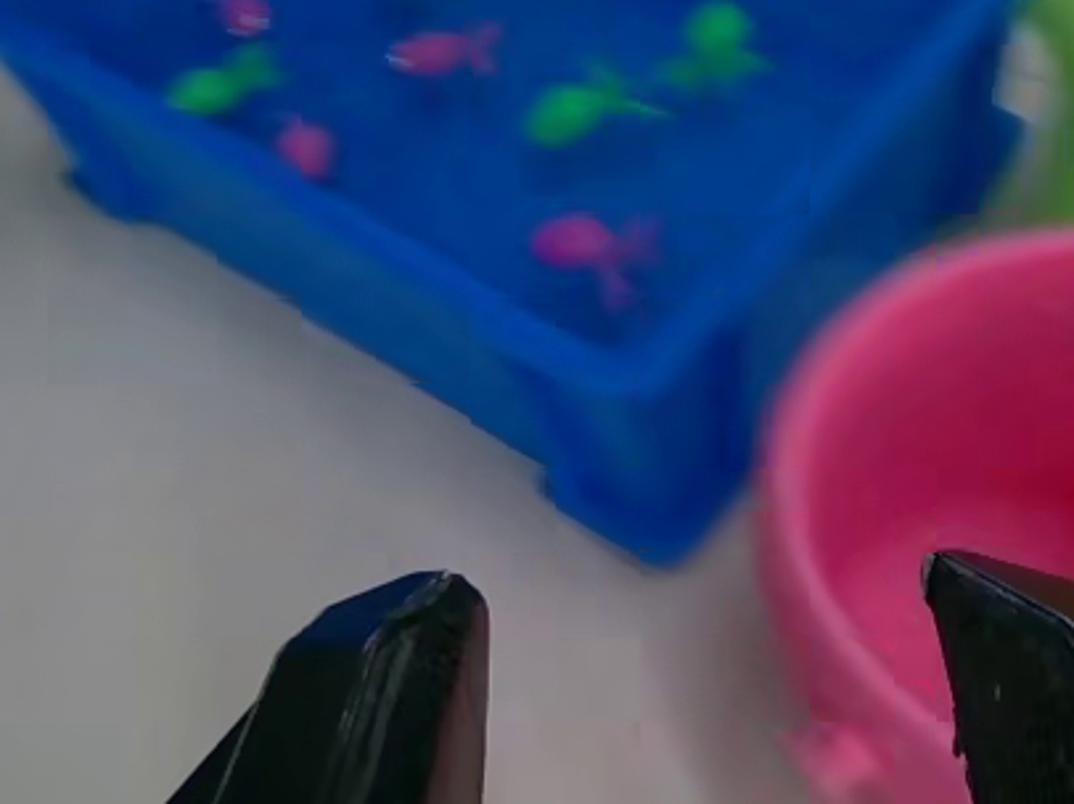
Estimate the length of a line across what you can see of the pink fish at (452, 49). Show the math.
Physical span ≈ 3.7 cm
Edges: (387, 53), (492, 47)
Span in pixels = √((492 − 387)² + (53 − 47)²) = 105 px
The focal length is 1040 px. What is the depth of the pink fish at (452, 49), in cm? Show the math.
Distance = focal length × physical span / span in pixels = 1040 × 3.7 / 105 = 36.6 cm
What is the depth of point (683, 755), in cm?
24.8
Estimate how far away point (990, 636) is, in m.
0.085
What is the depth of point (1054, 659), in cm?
7.3
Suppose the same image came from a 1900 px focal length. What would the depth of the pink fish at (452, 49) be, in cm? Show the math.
Distance = focal length × physical span / span in pixels = 1900 × 3.7 / 105 = 67.0 cm
